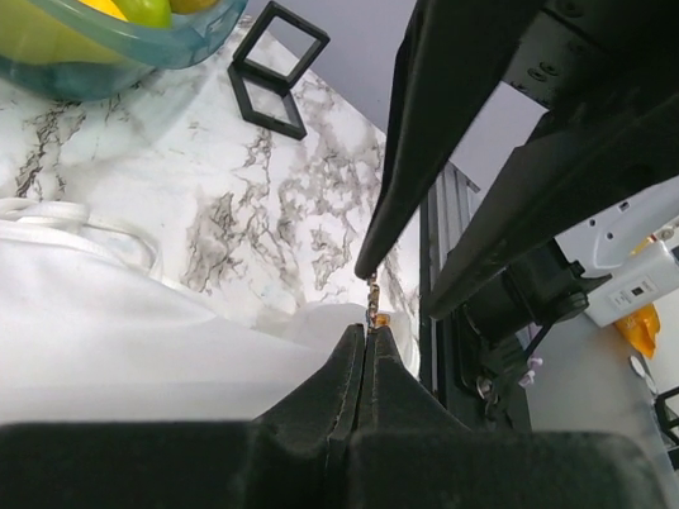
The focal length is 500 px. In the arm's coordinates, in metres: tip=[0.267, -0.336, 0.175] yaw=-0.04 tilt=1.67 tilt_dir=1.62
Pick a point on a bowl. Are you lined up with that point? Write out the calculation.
Bowl: pixel (48, 43)
Going straight down, the gripper lands at: (369, 336)
Gap right in the image: about -0.159 m
Gap up in the image: about 0.201 m
Image right, in the arm's axes = (cos(yaw), sin(yaw)) = (cos(-0.04), sin(-0.04)) = (0.999, -0.040)
Image up, in the arm's axes = (-sin(yaw), cos(yaw)) = (0.040, 0.999)
Move = gap right * image right + gap up * image up = -0.159 * (0.999, -0.040) + 0.201 * (0.040, 0.999) = (-0.151, 0.207) m
Goal = tip + move = (0.267, -0.336) + (-0.151, 0.207) = (0.116, -0.129) m
Length of the move = sqrt((-0.151)^2 + 0.207^2) = 0.256 m
Lined up (within 0.02 m)? 0.256 >= 0.02, so no
